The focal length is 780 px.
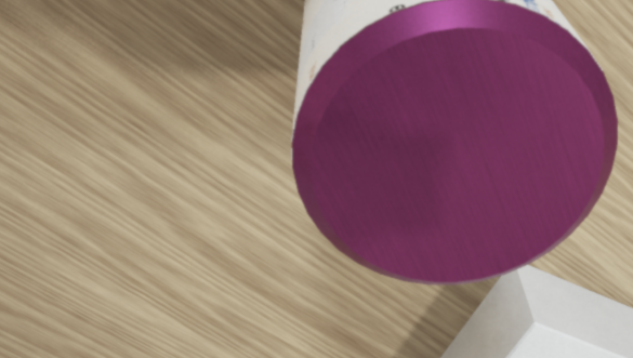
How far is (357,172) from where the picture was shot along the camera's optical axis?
0.155 meters

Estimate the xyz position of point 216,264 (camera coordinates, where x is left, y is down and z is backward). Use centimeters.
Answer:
(4.0, 3.5, -32.0)

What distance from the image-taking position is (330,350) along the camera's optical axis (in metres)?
0.343

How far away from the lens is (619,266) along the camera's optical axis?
0.317 meters

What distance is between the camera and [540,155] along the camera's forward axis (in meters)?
0.152

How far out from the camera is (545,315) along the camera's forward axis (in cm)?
29.0

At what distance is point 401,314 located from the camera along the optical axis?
1.089ft

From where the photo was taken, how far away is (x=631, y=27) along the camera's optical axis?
0.868 feet

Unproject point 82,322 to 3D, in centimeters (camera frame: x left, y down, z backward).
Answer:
(9.8, 6.1, -33.7)

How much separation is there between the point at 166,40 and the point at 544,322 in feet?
0.556

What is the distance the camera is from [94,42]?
272 mm

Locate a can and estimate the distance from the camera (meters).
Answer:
(443, 102), 0.147 meters

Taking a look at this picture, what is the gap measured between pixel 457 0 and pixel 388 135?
2.8 centimetres

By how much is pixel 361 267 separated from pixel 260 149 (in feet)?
0.221

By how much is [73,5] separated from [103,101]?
3.5cm
